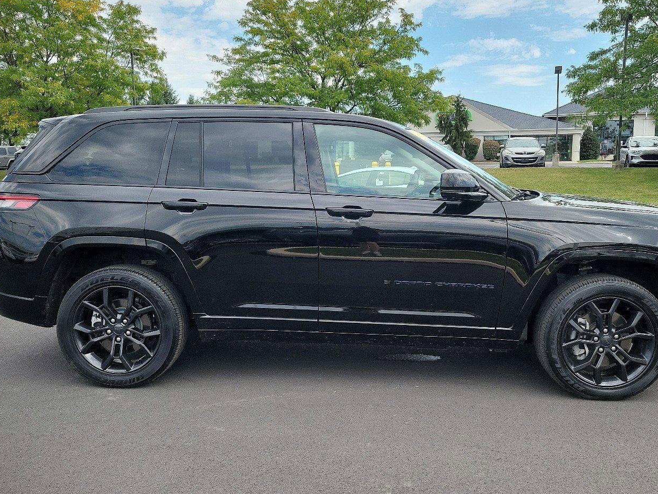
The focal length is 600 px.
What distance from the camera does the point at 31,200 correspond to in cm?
421

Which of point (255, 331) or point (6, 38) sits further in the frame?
point (6, 38)

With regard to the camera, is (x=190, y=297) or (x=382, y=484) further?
(x=190, y=297)

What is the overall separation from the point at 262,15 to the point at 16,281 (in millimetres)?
23503

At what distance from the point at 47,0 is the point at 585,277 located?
2925 centimetres

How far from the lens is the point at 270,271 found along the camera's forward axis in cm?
406

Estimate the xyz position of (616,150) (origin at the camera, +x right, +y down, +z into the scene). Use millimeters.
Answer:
(16114, -5399, 33517)

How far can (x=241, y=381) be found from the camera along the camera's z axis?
428 cm

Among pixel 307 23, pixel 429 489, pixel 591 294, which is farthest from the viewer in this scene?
pixel 307 23

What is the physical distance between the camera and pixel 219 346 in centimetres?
512

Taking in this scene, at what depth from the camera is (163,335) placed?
412 cm

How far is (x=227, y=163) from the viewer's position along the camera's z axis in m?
4.18

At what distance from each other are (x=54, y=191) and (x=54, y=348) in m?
1.57

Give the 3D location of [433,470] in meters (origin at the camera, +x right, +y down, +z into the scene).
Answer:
(0.52, 1.11, 2.99)

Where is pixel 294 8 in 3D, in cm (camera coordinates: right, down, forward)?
(-144, -1004, 2553)

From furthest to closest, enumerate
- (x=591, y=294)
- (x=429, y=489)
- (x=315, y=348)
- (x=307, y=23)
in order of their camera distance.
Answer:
(x=307, y=23)
(x=315, y=348)
(x=591, y=294)
(x=429, y=489)

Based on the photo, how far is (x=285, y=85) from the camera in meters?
24.2

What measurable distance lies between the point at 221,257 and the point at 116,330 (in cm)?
89

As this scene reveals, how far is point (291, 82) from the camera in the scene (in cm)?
2420

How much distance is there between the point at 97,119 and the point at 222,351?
2.03m

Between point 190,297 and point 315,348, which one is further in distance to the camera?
point 315,348

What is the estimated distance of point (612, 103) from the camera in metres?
22.9

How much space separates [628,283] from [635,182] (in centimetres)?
2281
